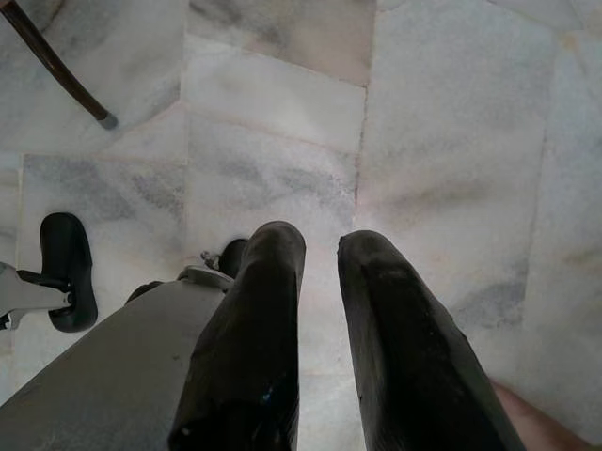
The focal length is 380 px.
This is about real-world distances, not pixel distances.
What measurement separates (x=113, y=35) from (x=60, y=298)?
42.7 cm

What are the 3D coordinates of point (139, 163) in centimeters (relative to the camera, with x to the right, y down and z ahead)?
(-26.1, -9.2, 62.9)

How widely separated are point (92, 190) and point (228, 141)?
0.777 feet

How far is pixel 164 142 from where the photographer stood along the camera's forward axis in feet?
2.07

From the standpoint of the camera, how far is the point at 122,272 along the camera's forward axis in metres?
0.64

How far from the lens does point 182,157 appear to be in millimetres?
632

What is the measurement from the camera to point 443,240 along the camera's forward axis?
66.6cm

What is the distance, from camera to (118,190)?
2.067 feet

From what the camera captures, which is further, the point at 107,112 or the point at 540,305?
the point at 540,305

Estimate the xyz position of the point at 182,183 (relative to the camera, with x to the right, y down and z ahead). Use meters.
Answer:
(-0.192, -0.060, 0.633)

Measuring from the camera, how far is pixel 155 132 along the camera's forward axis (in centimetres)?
62.9

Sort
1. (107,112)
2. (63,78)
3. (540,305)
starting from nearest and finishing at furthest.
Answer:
(63,78), (107,112), (540,305)

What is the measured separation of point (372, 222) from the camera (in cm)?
65.6

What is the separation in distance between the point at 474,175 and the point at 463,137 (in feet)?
0.23

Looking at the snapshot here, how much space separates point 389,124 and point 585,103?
0.36m

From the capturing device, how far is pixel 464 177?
66.3cm

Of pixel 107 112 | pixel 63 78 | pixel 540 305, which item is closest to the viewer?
pixel 63 78

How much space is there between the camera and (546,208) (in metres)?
0.68

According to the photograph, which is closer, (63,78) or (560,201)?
(63,78)

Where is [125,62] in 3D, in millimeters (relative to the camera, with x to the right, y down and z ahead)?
(-282, -258, 624)

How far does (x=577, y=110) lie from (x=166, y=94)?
71.4cm

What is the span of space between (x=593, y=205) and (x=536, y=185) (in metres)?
0.11

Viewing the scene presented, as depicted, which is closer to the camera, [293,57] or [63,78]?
[63,78]
